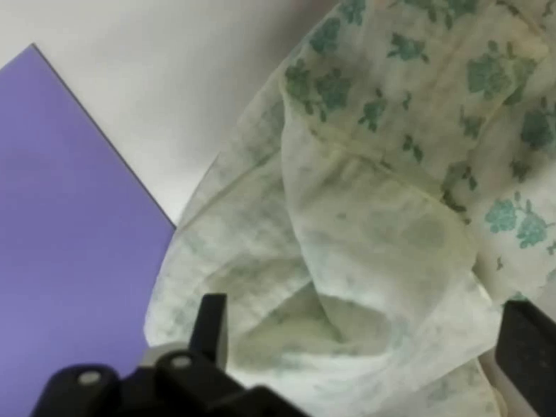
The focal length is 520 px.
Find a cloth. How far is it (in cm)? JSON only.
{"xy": [432, 160], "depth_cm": 18.0}
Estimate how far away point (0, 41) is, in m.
0.200
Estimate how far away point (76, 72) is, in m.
0.204
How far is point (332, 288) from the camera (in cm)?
18.3
